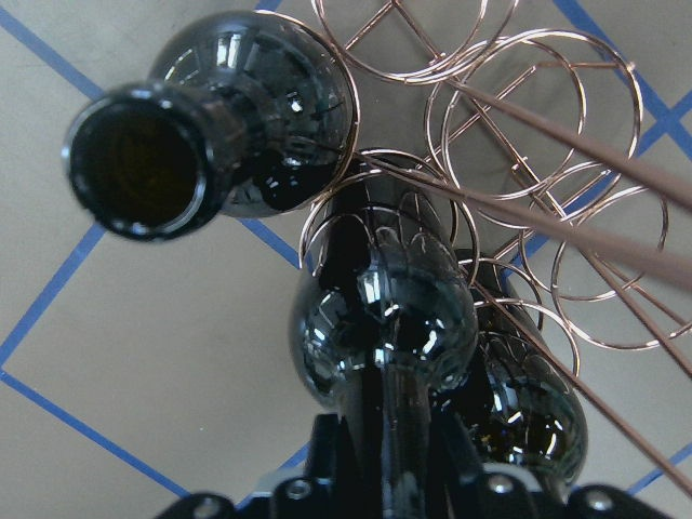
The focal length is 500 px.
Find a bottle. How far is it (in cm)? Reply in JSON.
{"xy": [239, 127], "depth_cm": 13.7}
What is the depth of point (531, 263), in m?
0.361
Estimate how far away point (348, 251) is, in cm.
20.5
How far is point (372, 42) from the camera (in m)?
0.310
